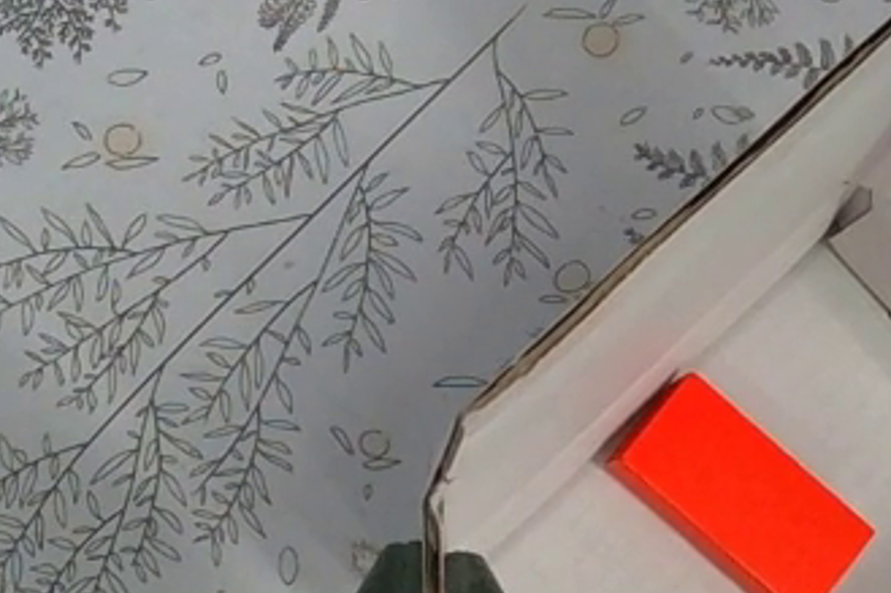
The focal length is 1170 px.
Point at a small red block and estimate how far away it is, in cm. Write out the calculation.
Pixel: (702, 464)
Edges: (646, 414), (835, 581)
Apparent size = √((835 − 646)² + (581 − 414)²) = 252 px
Physical size ≈ 5.1 cm
Depth = focal length × physical size / apparent size = 1170 × 5.1 / 252 = 23.7 cm
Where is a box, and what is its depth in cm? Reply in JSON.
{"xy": [792, 296], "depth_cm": 25.7}
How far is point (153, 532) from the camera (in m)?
0.234
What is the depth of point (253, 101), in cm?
25.0
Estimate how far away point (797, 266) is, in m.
0.259
